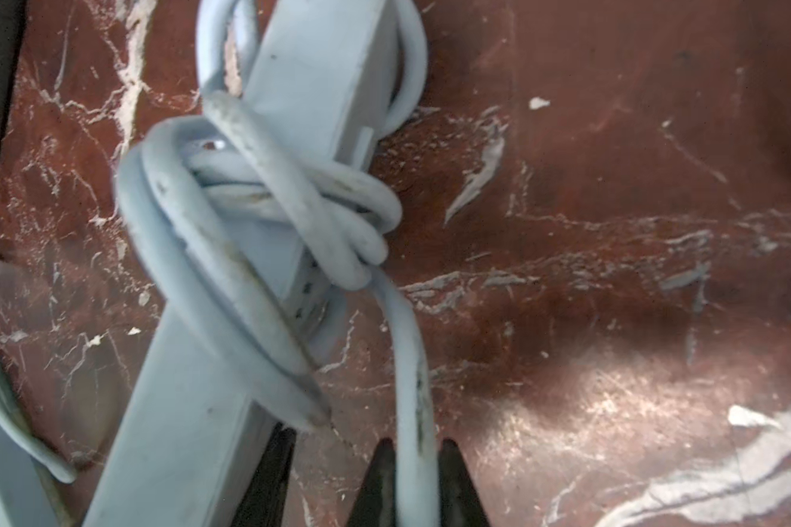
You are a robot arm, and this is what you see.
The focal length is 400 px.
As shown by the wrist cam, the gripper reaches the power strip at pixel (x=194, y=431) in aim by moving up.
